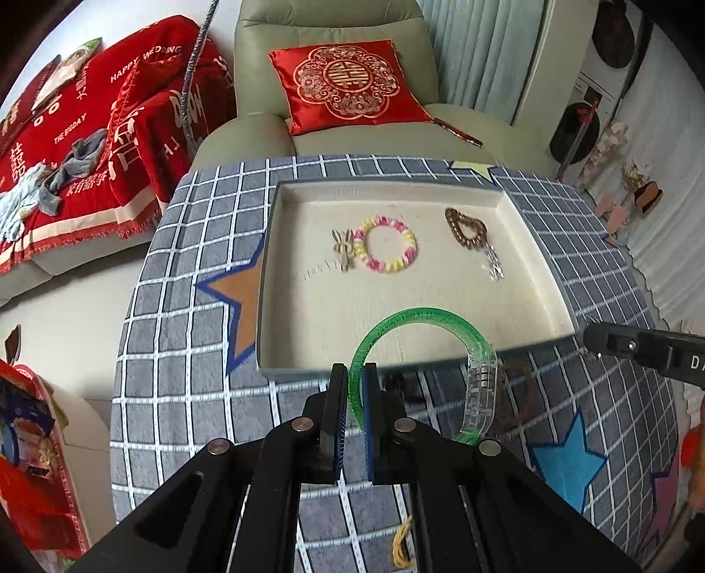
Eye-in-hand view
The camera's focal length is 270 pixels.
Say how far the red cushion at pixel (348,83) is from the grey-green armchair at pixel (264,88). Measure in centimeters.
I get 31.5 cm.
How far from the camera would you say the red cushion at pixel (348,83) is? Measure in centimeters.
Approximately 59.0 cm.
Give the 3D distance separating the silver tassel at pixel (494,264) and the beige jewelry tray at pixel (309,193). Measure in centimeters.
Somewhere around 22.5 cm.
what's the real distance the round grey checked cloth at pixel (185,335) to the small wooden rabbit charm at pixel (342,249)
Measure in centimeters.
17.3 cm
